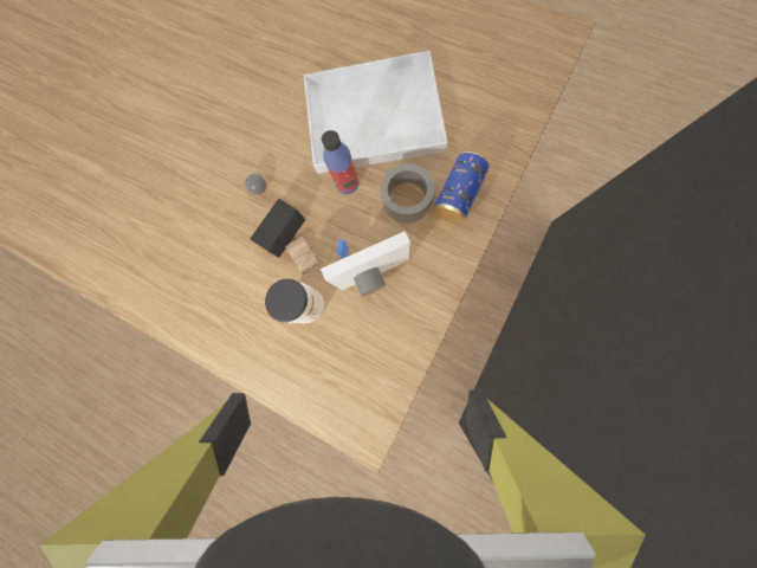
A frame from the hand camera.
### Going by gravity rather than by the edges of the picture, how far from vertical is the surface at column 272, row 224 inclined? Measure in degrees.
90

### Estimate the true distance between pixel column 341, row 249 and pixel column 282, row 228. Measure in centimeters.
12.5

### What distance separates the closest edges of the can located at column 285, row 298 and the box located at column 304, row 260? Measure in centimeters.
2.6

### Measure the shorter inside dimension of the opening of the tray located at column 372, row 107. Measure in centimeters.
21.5

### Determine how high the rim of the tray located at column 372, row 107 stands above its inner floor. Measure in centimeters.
2.7

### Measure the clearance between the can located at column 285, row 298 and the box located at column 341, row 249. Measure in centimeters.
8.1

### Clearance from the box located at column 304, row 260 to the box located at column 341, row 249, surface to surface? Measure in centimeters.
4.6

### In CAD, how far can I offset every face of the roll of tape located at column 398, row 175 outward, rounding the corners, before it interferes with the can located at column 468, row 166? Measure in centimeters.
0.8

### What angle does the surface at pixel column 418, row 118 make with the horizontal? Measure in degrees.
0

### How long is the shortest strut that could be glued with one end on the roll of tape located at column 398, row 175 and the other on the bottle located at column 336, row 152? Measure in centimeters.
5.6

